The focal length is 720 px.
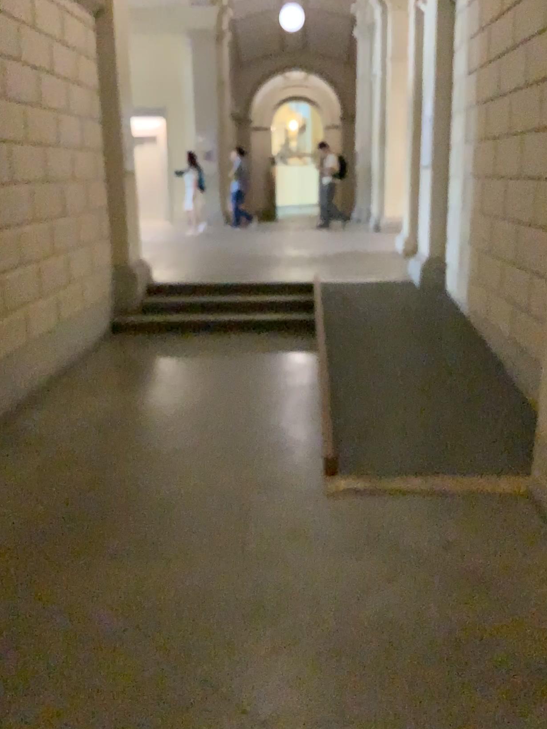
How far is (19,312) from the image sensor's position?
4910 millimetres

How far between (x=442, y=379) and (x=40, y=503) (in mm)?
2708

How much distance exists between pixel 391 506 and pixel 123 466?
1.44 meters

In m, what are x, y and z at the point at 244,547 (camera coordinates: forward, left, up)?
(3.05, 0.12, -0.76)

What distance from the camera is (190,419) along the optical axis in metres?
4.59

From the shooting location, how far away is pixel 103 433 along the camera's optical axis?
14.4ft

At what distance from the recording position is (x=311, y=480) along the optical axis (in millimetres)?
3707

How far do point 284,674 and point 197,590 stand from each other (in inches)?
22.4

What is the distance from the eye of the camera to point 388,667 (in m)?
2.30

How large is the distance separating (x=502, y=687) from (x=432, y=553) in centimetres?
78

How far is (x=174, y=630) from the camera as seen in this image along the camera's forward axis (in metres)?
2.50

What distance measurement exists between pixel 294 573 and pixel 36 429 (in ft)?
7.31

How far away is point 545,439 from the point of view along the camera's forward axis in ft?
10.6

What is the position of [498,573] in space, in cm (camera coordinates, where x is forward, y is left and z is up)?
(281, -86, -80)

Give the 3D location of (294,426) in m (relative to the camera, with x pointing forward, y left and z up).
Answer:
(4.45, -0.13, -0.38)

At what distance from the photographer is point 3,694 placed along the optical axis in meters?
2.22

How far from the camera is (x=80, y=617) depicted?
2585 millimetres

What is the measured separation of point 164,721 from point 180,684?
0.15 meters
